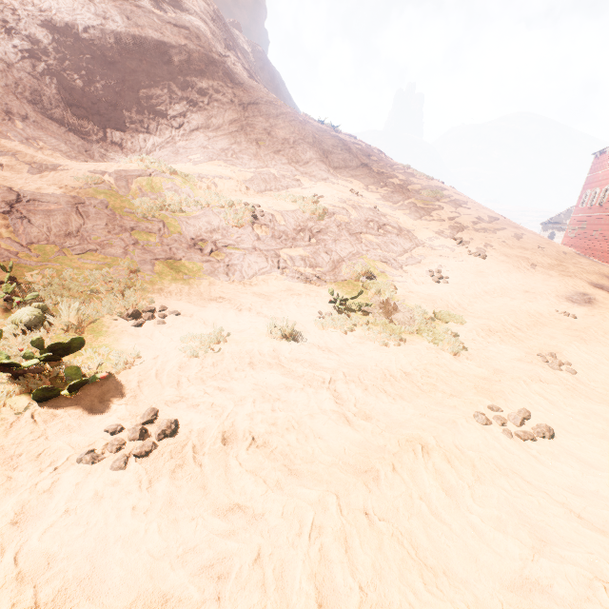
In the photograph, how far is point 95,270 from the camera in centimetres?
560

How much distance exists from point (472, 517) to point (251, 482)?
5.82ft

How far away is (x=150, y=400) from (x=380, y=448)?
2417mm

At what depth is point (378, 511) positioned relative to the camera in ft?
7.79

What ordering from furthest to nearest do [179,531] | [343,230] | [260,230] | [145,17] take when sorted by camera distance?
1. [145,17]
2. [343,230]
3. [260,230]
4. [179,531]

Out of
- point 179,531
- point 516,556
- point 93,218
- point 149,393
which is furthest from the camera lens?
point 93,218

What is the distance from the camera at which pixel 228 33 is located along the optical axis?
2984 cm

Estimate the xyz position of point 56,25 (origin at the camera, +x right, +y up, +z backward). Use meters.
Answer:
(-9.54, 10.75, -11.72)

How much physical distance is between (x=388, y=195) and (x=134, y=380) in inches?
533

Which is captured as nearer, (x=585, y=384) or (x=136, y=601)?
(x=136, y=601)

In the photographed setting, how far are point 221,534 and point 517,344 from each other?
650 centimetres

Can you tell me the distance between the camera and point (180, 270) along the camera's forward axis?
22.1 ft

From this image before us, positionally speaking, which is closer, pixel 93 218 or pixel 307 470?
pixel 307 470

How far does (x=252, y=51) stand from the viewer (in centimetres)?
5238

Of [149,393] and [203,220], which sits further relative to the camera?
[203,220]

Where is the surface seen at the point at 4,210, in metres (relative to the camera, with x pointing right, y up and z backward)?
(-5.80, 1.81, -5.89)

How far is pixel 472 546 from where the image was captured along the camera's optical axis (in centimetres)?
220

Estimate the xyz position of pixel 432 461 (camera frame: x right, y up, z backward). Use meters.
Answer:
(1.23, -1.51, -2.93)

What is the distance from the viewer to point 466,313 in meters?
7.55

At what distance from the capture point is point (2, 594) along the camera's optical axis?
5.30 ft

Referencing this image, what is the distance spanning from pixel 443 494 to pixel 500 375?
3.04 metres

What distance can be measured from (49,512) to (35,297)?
376 cm

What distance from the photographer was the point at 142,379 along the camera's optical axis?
3.53 m
